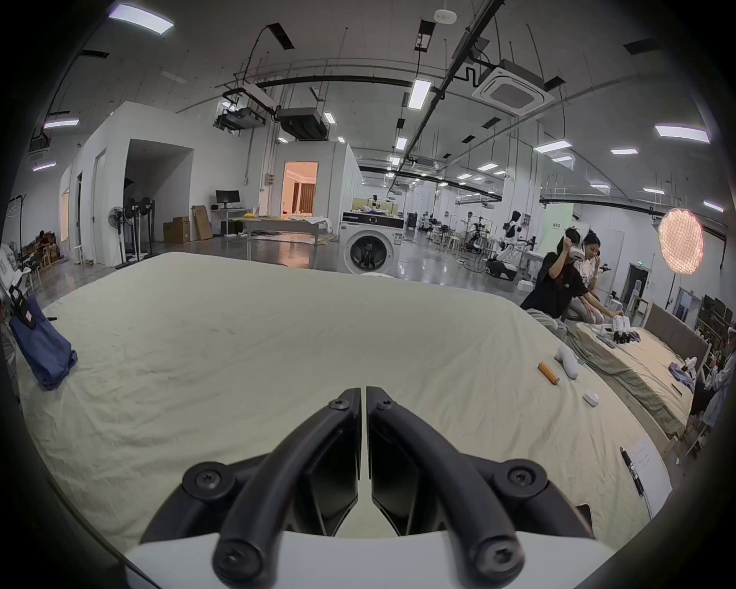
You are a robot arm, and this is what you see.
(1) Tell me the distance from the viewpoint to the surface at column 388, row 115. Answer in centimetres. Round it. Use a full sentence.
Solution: The distance between the lens and the surface at column 388, row 115 is 653 centimetres.
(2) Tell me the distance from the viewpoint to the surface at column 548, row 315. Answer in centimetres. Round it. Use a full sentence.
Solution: The distance between the lens and the surface at column 548, row 315 is 134 centimetres.
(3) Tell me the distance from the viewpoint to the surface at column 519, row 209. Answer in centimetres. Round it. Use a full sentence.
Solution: The distance between the lens and the surface at column 519, row 209 is 536 centimetres.
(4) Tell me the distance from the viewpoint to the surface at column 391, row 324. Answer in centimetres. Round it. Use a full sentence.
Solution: The distance between the lens and the surface at column 391, row 324 is 57 centimetres.
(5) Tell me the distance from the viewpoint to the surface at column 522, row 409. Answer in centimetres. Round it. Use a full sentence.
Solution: The distance between the lens and the surface at column 522, row 409 is 31 centimetres.
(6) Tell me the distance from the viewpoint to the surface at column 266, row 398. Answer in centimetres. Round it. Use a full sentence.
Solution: The distance between the lens and the surface at column 266, row 398 is 29 centimetres.
